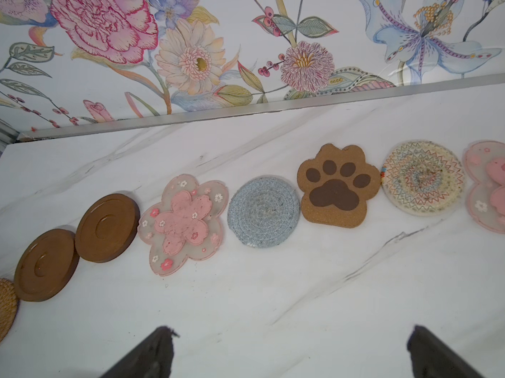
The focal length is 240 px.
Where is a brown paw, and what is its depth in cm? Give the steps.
Position in the image: (336, 178)
Edges: (297, 182), (378, 188)
Size in pixels = √((378 − 297)² + (188 − 182)²) = 81 px
Physical size ≈ 11.3 cm
Depth = focal length × physical size / size in pixels = 240 × 11.3 / 81 = 33.5 cm
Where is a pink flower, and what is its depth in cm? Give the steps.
Position in the image: (111, 27)
Edges: (67, 32), (157, 32)
Size in pixels = 157 − 67 = 90 px
Physical size ≈ 14.5 cm
Depth = focal length × physical size / size in pixels = 240 × 14.5 / 90 = 38.7 cm
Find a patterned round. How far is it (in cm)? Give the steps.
Position in the image: (265, 203)
Edges: (240, 240), (289, 183)
Size in pixels = √((289 − 240)² + (240 − 183)²) = 75 px
Physical size ≈ 10.5 cm
Depth = focal length × physical size / size in pixels = 240 × 10.5 / 75 = 33.6 cm
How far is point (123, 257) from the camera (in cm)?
37.6
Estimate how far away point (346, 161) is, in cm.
35.4
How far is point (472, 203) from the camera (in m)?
0.30
